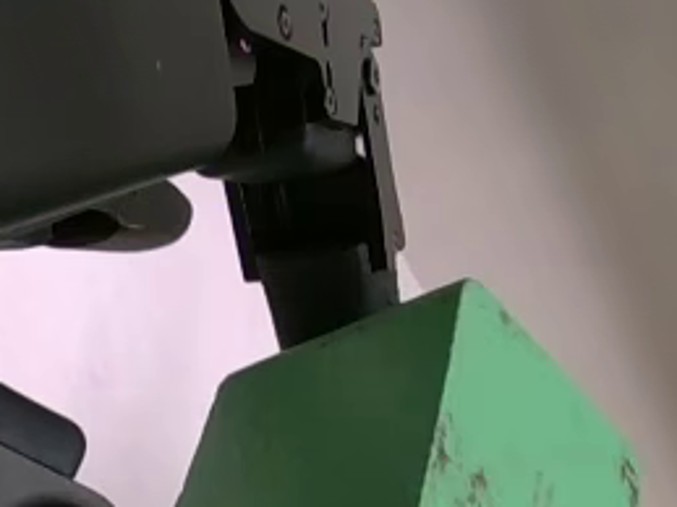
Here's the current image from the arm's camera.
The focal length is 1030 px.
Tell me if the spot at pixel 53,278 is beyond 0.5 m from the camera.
No
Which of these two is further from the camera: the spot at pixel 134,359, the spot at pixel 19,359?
The spot at pixel 134,359
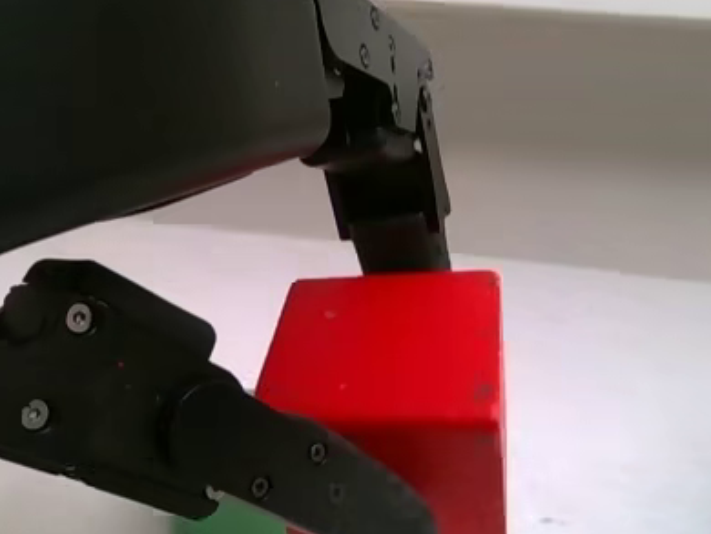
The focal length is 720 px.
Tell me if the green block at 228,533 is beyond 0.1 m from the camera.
Yes
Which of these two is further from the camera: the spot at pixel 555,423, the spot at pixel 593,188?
The spot at pixel 593,188
